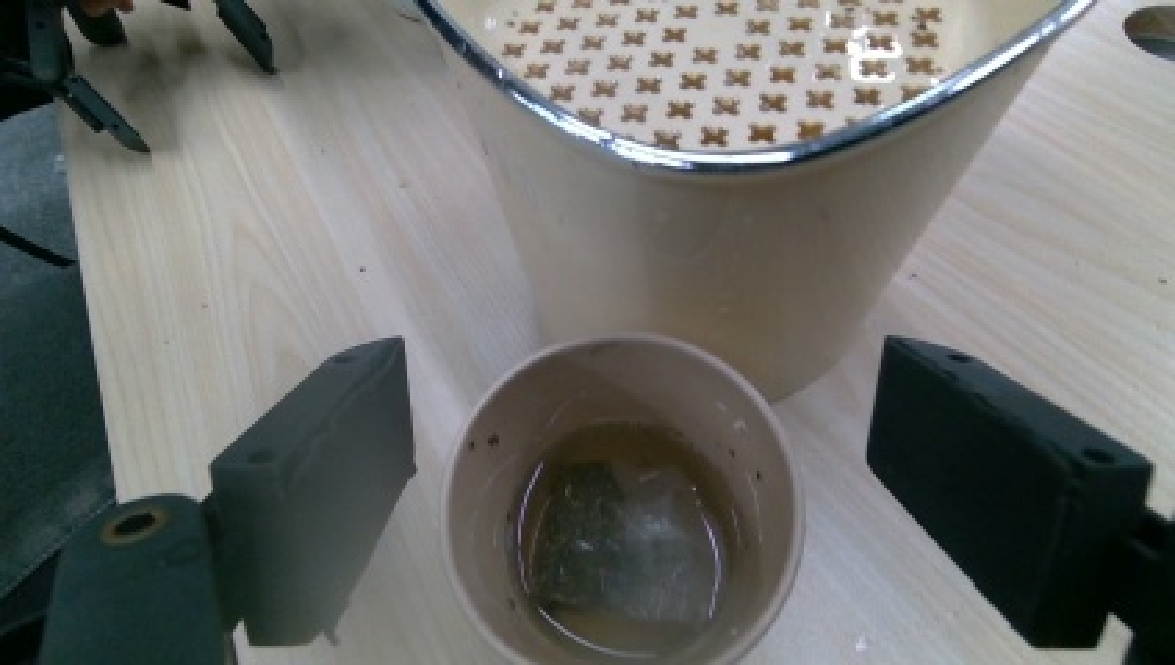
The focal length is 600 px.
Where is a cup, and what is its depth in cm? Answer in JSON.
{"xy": [624, 408], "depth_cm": 16.4}
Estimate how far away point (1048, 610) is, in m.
0.067
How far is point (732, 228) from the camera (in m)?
0.117
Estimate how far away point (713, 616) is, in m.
0.143
